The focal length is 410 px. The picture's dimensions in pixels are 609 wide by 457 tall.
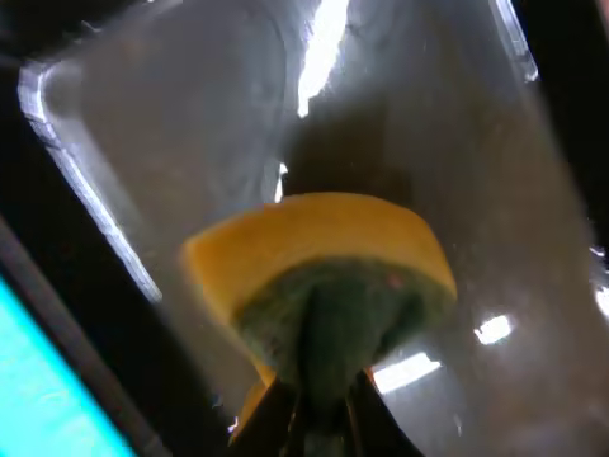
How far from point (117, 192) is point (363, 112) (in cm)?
10.3

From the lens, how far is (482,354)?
176 millimetres

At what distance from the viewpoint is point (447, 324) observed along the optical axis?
0.174m

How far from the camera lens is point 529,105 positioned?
0.488 ft

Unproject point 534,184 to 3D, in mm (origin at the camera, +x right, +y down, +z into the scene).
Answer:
(90, -17, 156)

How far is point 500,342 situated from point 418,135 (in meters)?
0.096

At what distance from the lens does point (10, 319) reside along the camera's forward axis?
0.193m

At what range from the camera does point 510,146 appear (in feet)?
0.503

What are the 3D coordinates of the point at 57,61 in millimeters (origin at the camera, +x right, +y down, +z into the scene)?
(-91, -62, 154)

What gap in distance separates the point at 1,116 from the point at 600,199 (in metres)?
0.217

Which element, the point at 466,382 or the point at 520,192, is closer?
the point at 520,192

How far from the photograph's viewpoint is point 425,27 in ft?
0.478

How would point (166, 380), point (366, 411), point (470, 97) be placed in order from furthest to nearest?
point (166, 380) → point (470, 97) → point (366, 411)

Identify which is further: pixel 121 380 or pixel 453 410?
pixel 453 410

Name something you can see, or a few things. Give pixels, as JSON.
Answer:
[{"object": "yellow-and-green sponge", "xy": [325, 286]}]

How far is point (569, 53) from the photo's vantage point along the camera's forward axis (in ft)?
0.462

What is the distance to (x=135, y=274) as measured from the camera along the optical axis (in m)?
0.177

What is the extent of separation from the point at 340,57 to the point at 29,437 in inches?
9.18
